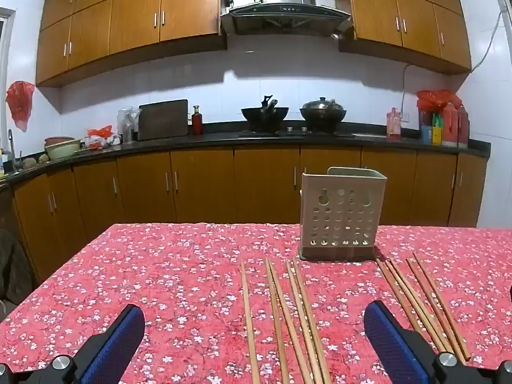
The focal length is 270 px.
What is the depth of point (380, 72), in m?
1.75
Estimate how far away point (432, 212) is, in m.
1.60
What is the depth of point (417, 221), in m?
1.63
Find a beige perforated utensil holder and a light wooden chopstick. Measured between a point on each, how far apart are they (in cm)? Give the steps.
Beige perforated utensil holder: at (342, 201), depth ≈ 39.1 cm
Light wooden chopstick: at (270, 282), depth ≈ 37.0 cm
Difference across the image ≈ 16.3 cm
Depth difference = 39.1 − 37.0 = 2.1 cm
Distance = √(difference across the image² + depth difference²) = √(16.3² + 2.1²) = 16.4 cm
